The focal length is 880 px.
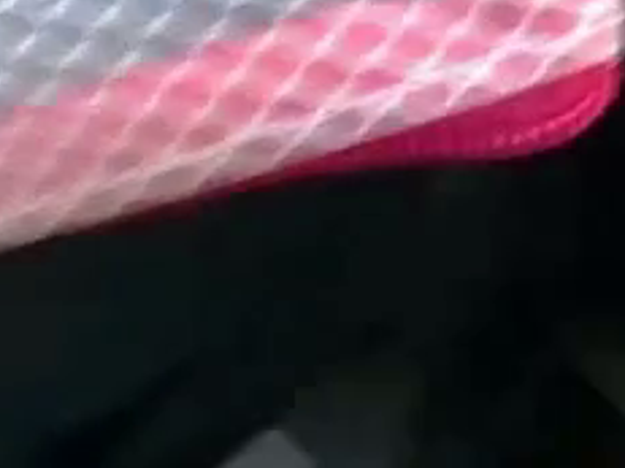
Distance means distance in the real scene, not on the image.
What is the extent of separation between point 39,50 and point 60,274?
6.7cm

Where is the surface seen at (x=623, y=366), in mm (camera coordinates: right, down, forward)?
(31, 13, 86)

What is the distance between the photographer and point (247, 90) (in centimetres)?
8.6

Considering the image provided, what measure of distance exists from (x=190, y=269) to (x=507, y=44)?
0.08m

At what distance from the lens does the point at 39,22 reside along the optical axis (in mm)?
89

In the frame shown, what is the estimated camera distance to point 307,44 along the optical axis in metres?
0.08

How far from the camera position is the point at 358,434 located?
0.07m

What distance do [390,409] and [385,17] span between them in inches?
1.44

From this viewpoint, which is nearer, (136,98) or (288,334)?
(136,98)

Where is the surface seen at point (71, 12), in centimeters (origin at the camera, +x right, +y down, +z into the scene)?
(-2.3, -2.2, 8.8)

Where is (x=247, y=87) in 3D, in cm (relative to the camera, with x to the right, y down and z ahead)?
(-0.6, -1.4, 8.6)

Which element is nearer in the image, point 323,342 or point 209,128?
point 209,128

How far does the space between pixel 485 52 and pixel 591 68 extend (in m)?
0.01

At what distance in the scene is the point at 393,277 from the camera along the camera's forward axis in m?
0.15

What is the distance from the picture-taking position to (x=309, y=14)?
0.08 metres

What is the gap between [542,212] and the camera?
0.438ft

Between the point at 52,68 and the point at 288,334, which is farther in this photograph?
the point at 288,334

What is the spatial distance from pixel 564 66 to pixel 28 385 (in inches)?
4.38

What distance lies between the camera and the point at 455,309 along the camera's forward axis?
148 mm

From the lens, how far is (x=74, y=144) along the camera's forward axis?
9.0 centimetres

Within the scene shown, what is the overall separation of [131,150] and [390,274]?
0.226 ft
